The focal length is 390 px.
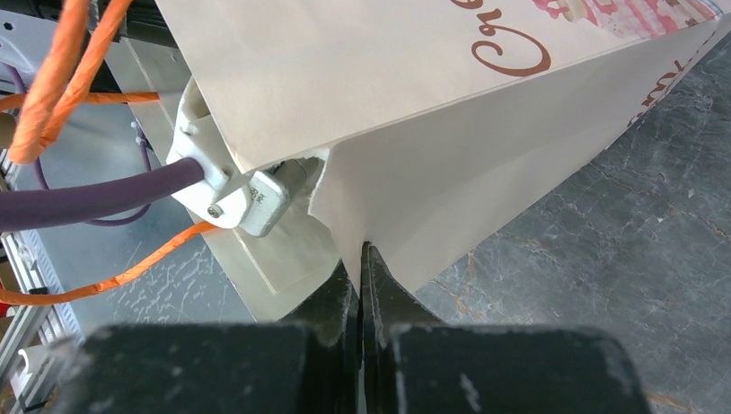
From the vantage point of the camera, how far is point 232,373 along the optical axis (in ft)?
0.102

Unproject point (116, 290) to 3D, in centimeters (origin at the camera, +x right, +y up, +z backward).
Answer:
(-37.0, -12.4, -57.1)

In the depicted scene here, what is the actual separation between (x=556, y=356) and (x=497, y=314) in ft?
1.016

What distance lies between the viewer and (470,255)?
328 millimetres

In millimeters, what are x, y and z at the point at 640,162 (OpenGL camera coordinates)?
(195, 32, -272)

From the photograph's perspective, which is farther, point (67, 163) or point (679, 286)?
point (67, 163)

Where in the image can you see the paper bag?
[489,154]

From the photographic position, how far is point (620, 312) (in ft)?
0.907

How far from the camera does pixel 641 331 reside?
0.270 meters

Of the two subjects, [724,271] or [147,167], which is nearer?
[724,271]

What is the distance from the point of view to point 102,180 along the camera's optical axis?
1.948 feet

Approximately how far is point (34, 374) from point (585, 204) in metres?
0.849

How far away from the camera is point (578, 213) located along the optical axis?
0.290 metres

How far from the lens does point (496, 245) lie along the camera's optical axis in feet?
1.043

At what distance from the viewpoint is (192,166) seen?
0.117 metres

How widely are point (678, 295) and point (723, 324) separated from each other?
0.028 m

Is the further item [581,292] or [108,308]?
[108,308]

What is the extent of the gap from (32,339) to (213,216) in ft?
2.664
